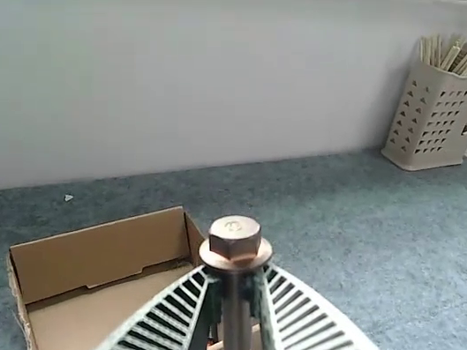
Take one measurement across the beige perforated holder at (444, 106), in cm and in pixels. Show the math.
Actual size ≈ 15.4 cm
Edge pixels: (410, 169), (458, 75)
Apparent size = √((458 − 410)² + (169 − 75)²) = 106 px
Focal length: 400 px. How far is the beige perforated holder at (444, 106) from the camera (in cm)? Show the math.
Depth = focal length × actual size / apparent size = 400 × 15.4 / 106 = 58.1 cm
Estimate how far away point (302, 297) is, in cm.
10.8
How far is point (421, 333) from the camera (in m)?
0.38
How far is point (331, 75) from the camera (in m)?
0.56
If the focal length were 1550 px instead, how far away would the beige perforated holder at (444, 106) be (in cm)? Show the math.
Depth = focal length × actual size / apparent size = 1550 × 15.4 / 106 = 225.2 cm
